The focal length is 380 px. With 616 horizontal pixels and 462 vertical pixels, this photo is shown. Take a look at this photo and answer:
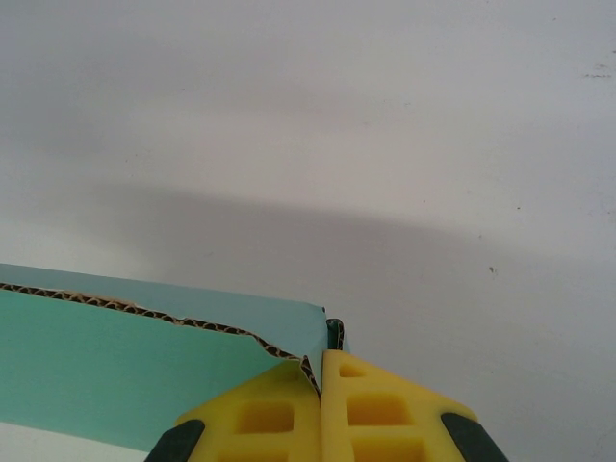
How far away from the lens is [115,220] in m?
0.265

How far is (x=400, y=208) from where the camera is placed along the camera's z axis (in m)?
0.233

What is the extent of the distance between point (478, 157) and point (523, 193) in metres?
0.036

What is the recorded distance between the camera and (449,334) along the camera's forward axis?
19.4 centimetres

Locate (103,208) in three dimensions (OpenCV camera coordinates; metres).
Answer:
(-0.150, -0.016, 0.272)

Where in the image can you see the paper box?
(115, 366)

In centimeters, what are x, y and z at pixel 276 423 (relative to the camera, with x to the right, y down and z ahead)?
(-0.7, 3.8, 7.3)

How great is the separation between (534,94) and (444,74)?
0.064m

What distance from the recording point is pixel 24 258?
26.1 centimetres

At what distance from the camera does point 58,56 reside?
37.5cm

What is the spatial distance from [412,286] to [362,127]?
12.2 cm

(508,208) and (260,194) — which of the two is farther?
(260,194)

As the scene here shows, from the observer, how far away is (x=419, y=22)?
312 mm

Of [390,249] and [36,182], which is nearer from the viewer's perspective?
[390,249]

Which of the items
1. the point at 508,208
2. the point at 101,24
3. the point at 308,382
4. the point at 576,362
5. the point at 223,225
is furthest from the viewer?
the point at 101,24

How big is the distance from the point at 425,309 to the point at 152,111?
0.266 meters

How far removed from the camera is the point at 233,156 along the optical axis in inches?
10.85

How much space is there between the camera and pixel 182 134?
0.295 metres
